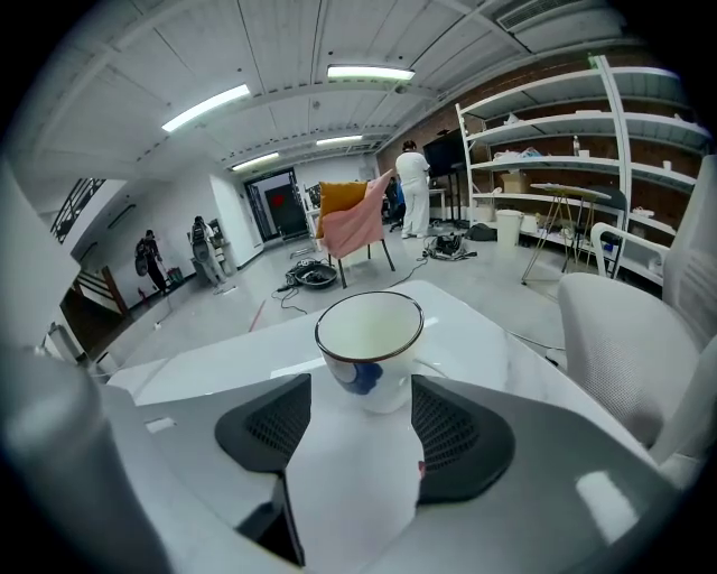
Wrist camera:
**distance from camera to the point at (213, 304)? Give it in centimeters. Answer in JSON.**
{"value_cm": 180.3}

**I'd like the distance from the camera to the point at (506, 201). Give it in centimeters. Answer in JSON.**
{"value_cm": 180.8}

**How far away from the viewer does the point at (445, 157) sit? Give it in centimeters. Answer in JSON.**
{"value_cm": 234.2}

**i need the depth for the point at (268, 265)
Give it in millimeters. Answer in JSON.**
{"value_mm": 3006}

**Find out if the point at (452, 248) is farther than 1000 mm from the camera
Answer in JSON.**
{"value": true}

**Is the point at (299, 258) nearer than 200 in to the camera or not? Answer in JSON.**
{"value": true}

